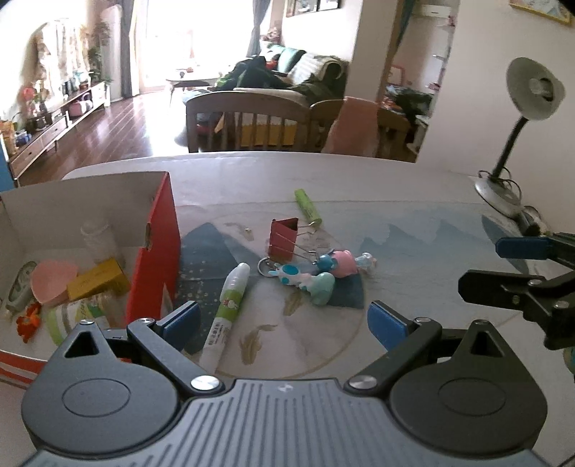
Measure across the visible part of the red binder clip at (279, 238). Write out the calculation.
Physical size ≈ 3.4 cm
Endpoints: (269, 237), (296, 241)
Apparent size = √((296 - 269)² + (241 - 237)²) = 27 px
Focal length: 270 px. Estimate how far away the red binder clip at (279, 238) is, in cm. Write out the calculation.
Distance = focal length · physical size / apparent size = 270 · 3.4 / 27 = 34.0 cm
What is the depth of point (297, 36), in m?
2.85
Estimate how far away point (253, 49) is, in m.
3.73
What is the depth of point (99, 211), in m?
0.28
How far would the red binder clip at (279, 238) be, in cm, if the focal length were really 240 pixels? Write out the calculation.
Distance = focal length · physical size / apparent size = 240 · 3.4 / 27 = 30.2 cm
